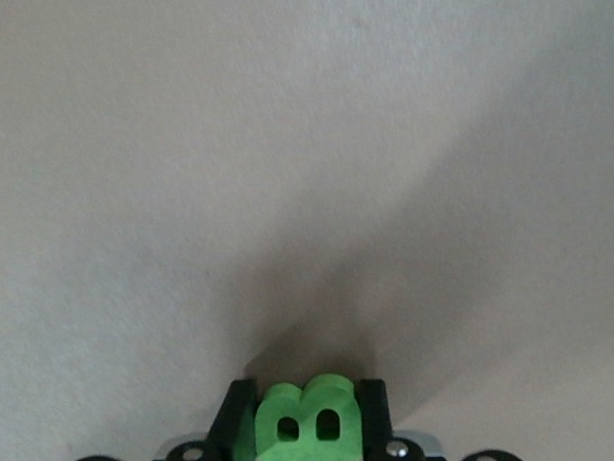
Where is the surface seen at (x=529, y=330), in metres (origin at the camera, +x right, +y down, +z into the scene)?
(0.067, 0.030, 0.155)

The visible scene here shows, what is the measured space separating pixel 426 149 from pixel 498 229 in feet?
0.104

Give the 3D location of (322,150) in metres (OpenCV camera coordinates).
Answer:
(0.005, -0.023, 0.151)

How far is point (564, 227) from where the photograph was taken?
14.9 centimetres

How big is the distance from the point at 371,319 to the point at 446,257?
0.029 metres

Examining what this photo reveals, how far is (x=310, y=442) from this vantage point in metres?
0.150

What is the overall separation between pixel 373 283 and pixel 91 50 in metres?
0.105

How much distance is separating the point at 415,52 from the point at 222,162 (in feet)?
0.209

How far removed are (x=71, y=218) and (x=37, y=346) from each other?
42mm

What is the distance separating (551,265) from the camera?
151 millimetres

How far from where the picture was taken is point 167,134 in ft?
0.502

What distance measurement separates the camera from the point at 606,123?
0.473 ft

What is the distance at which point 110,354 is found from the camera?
0.541 feet

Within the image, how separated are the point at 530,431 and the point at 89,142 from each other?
6.28 inches

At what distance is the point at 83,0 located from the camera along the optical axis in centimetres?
14.9

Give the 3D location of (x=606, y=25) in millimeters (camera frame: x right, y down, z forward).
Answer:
(84, -58, 140)

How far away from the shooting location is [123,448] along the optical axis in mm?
169

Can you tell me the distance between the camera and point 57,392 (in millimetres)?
168

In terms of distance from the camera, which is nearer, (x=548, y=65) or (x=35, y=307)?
(x=548, y=65)
